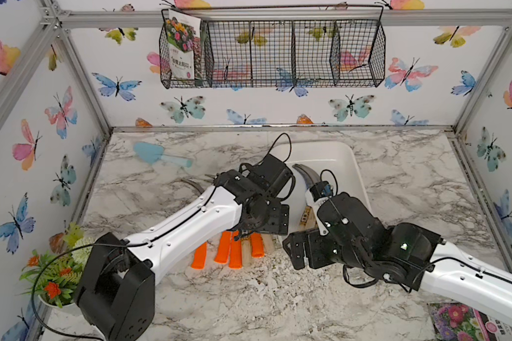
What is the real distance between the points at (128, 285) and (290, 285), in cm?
53.6
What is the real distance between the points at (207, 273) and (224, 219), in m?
0.412
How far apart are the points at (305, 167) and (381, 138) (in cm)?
29.1
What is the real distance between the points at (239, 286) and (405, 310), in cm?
39.4
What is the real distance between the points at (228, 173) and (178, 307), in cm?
43.0
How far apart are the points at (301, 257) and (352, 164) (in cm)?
47.1
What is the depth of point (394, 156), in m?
1.166
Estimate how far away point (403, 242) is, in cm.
52.1
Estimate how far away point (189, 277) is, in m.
0.913
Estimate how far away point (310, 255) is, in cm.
64.8
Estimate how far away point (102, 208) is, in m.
1.041
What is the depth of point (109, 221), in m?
1.015
